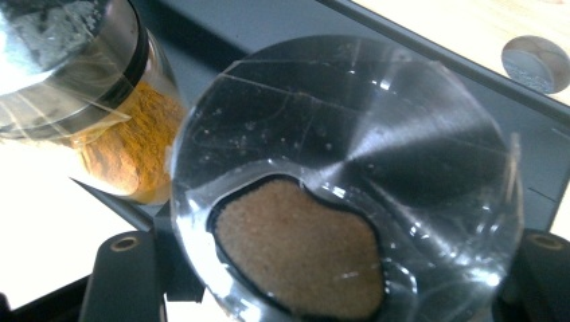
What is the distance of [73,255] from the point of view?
0.602ft

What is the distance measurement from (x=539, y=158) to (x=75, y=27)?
267 millimetres

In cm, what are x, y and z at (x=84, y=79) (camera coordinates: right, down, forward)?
(-6.0, -2.4, 8.7)

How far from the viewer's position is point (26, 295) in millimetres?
176

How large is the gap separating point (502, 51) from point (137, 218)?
305mm

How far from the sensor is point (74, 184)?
19.7 cm

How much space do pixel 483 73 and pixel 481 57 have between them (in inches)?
1.00

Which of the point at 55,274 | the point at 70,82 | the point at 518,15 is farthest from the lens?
the point at 518,15

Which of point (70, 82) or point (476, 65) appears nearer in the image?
point (70, 82)

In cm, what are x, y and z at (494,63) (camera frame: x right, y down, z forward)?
(16.9, -7.9, 23.4)

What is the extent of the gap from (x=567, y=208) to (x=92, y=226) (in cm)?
31.6

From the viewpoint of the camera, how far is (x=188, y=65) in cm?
22.7

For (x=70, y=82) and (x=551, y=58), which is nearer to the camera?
(x=70, y=82)

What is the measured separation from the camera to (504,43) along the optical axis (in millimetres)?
240

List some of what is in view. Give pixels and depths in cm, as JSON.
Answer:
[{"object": "small round grey disc", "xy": [537, 63], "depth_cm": 23.5}]

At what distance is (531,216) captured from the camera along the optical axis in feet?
0.616

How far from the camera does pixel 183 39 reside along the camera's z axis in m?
0.234

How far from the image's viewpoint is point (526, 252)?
66 mm
